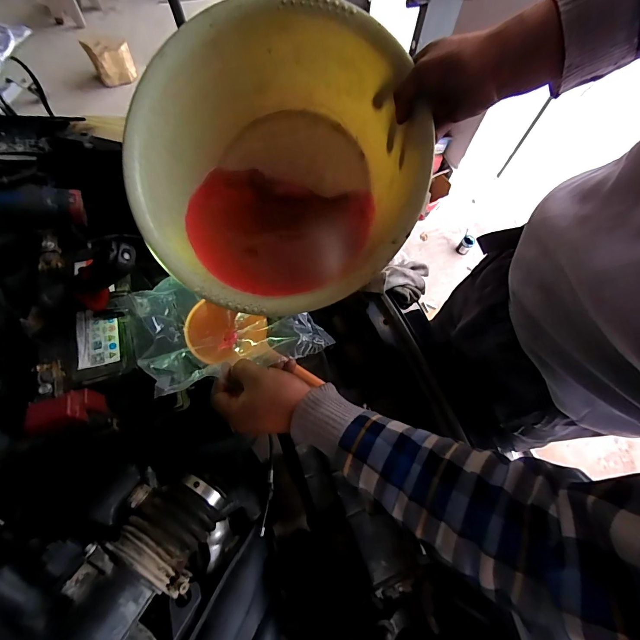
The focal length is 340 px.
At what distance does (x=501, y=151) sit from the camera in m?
1.64

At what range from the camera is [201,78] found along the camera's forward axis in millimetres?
441

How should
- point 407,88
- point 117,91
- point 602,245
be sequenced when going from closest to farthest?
point 602,245
point 407,88
point 117,91

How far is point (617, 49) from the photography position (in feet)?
1.01

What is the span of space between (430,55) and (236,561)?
0.61m

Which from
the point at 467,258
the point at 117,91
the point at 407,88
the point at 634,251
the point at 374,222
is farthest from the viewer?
the point at 117,91

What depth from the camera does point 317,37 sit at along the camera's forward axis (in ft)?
1.37

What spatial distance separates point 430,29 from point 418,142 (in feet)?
3.23

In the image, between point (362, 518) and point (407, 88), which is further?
point (362, 518)

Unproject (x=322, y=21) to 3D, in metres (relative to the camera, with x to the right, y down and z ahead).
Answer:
(0.003, -0.345, 0.394)

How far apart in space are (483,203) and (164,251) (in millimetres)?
1688

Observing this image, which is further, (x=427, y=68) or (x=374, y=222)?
(x=374, y=222)

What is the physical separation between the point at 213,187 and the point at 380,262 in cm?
29.9

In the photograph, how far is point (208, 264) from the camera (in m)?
0.51

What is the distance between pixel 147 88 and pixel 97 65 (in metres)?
2.03

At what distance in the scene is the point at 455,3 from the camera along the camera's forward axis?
1.01 meters

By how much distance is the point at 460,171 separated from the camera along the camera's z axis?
1688 mm

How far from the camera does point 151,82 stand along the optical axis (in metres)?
0.41

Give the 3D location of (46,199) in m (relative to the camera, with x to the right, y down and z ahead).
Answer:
(-0.402, -0.177, 0.502)

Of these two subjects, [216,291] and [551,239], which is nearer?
[551,239]

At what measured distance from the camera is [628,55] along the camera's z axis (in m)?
0.32

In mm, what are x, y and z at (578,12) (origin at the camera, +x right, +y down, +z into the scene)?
(221, -262, 291)

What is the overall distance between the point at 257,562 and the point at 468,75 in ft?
2.04
